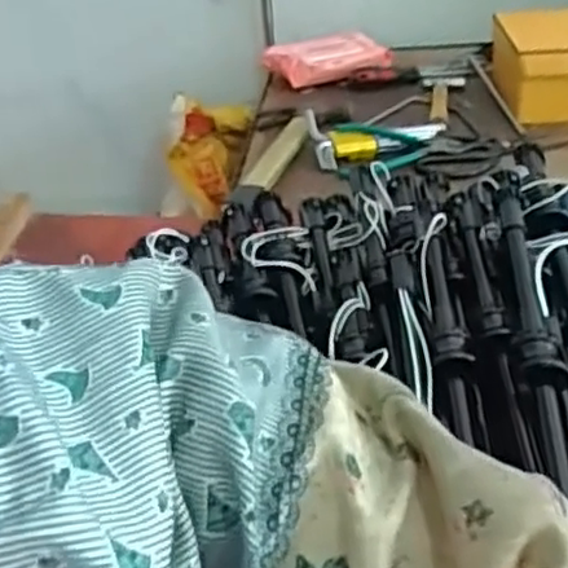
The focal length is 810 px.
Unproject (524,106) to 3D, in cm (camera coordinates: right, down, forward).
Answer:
(31.1, -22.9, 101.0)

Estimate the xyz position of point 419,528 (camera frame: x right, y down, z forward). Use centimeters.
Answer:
(3.8, 6.6, 23.4)

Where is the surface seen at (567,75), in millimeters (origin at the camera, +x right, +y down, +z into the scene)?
(360, -264, 985)

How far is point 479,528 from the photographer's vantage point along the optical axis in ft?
0.717

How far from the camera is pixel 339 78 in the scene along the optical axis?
1171 millimetres

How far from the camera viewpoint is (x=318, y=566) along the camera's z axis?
230 mm

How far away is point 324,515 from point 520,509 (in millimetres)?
52

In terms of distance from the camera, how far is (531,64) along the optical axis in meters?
0.994

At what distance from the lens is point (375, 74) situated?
116.3 centimetres

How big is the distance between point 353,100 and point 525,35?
260 millimetres

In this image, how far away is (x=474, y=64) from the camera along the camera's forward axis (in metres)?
1.156

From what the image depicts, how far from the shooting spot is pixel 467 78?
1.146m

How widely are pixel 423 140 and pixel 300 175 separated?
0.157 m

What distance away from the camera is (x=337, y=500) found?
229 mm

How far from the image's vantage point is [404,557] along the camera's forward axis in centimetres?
23.0
